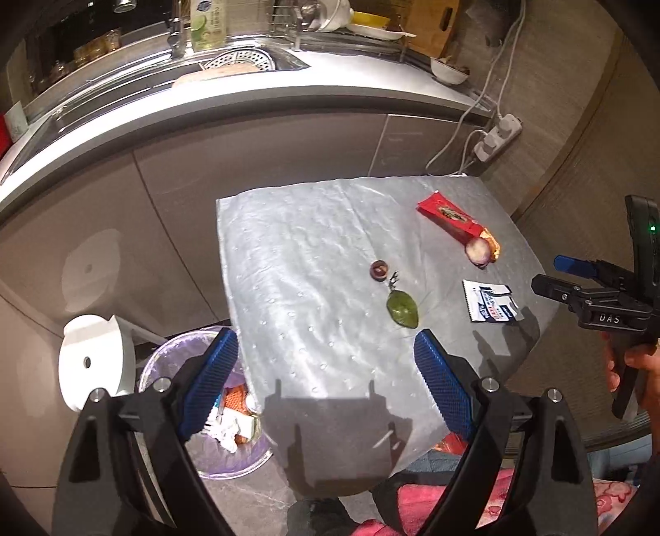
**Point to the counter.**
314,231

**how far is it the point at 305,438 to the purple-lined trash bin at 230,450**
approximately 0.329 metres

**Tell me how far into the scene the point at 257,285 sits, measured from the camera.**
approximately 0.300 metres

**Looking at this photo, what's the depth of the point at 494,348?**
approximately 0.292 metres

